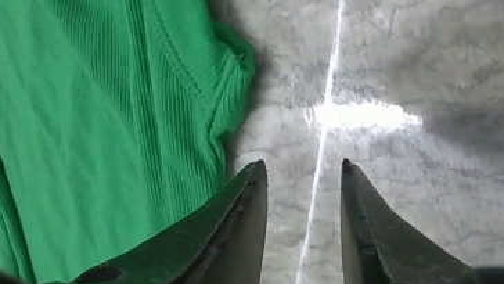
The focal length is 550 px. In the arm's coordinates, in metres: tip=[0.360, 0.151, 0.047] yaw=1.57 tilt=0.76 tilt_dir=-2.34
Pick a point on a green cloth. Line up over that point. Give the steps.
Green cloth: at (81, 79)
Where the gripper would land: (364, 133)
Offset right in the picture ~ -0.141 m
Offset up in the picture ~ -0.005 m (as if seen from straight overhead; perspective puts the point's pixel above the landing spot)
Picture right, in the arm's axes = (cos(yaw), sin(yaw)) = (cos(1.57), sin(1.57)) = (0.001, 1.000)
Picture up, in the arm's axes = (-sin(yaw), cos(yaw)) = (-1.000, 0.001)
Move = offset right * picture right + offset up * picture up = -0.141 * (0.001, 1.000) + (-0.005) * (-1.000, 0.001) = (0.005, -0.141) m
Target = tip + move = (0.360, 0.151) + (0.005, -0.141) = (0.365, 0.010) m
Distance to move = sqrt(0.005**2 + (-0.141)**2) = 0.141 m
Already lined up (within 0.02 m)? 0.141 >= 0.02, so no
